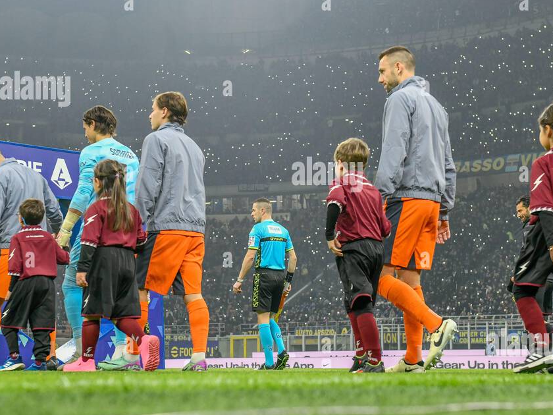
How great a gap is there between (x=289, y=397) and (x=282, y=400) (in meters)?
0.18

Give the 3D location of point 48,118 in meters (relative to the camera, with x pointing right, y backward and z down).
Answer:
(-9.47, -35.26, -3.69)

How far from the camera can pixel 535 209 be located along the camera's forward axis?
4868 mm

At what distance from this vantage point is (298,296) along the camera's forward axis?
28.6 meters

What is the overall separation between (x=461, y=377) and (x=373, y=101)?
28.0 metres

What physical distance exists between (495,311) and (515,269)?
1819 centimetres

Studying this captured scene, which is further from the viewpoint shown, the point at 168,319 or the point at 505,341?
the point at 168,319

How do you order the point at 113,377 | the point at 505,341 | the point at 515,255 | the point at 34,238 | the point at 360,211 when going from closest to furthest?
1. the point at 113,377
2. the point at 360,211
3. the point at 34,238
4. the point at 505,341
5. the point at 515,255

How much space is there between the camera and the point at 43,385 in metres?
3.70

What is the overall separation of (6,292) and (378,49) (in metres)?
27.5

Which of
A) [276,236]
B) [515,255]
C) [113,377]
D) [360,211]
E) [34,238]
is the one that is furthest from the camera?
[515,255]

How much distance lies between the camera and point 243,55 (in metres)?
38.2

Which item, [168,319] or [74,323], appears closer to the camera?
[74,323]

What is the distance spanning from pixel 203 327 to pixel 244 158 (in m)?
28.7

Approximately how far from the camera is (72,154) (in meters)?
10.0

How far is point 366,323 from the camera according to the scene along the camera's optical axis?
5.24m

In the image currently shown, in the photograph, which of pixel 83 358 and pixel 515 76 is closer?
pixel 83 358

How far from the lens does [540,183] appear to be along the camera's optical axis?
4.89 meters

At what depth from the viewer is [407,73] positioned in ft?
20.3

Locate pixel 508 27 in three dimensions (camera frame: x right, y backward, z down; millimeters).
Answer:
(8439, -29806, -6555)

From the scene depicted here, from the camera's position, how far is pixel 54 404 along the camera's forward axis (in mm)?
2477

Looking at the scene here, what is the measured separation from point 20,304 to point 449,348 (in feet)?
29.0

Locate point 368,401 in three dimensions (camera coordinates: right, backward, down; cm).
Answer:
(28, -255, 60)
